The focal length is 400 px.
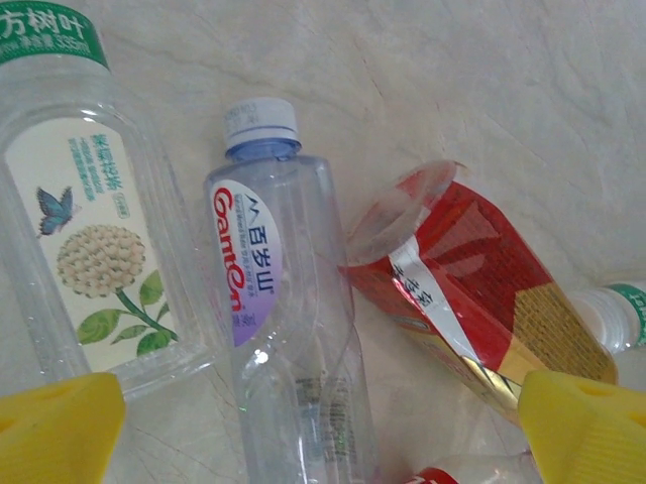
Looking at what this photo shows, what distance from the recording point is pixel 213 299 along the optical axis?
0.611ft

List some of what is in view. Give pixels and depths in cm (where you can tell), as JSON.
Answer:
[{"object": "flower-label bottle", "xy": [91, 232], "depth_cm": 11.8}, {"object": "clear bottle", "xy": [293, 303]}]

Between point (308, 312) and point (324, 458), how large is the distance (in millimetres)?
64

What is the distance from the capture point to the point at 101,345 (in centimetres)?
11.8

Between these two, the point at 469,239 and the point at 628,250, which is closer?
the point at 469,239

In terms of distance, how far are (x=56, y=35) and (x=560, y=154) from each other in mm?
304

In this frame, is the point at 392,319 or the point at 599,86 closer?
the point at 392,319

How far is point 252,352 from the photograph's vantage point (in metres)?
0.15

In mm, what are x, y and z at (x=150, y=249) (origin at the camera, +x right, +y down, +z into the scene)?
(-53, 2, 126)

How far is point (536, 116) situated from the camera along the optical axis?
278mm

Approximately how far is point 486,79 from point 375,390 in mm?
212

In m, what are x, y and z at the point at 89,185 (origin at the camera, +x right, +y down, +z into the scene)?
(-0.069, -0.018, 0.119)

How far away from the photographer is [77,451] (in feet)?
0.25

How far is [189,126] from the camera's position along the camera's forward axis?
0.19 metres

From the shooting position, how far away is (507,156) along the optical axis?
0.26 m

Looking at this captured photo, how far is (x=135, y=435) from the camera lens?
0.17 m

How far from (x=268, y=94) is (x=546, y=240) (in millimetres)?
207

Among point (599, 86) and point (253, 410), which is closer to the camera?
point (253, 410)
